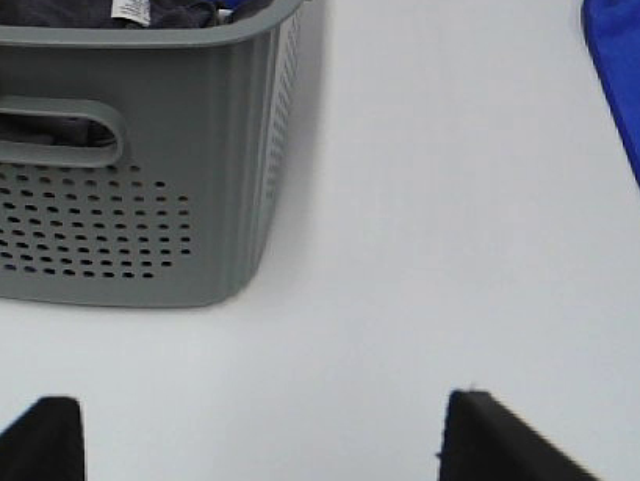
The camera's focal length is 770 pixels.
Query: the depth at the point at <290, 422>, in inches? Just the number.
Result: 15.5
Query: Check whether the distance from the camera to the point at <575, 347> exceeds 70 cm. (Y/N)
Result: N
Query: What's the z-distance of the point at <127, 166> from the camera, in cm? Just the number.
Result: 33.2
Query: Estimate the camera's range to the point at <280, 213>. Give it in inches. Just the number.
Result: 19.1
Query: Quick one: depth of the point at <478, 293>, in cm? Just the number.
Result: 46.0
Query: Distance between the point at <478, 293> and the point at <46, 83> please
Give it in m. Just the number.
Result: 0.274
